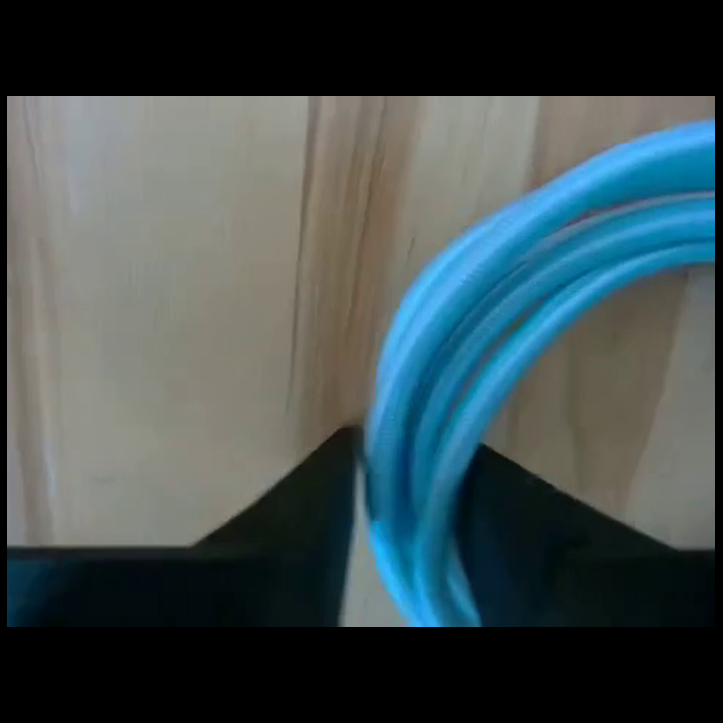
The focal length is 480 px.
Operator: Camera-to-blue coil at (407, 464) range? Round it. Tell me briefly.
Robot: Somewhere near 4in.
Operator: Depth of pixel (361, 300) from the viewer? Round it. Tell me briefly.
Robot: Looks like 4in.
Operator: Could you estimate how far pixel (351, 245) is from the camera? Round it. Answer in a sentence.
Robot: That's 3in.
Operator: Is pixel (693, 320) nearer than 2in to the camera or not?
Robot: no
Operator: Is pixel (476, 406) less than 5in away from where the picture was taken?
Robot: yes
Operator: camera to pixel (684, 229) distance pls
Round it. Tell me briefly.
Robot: Close to 3in.
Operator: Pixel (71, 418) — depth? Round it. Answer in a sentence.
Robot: It's about 3in away.
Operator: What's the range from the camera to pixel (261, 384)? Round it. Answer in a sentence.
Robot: That's 4in.
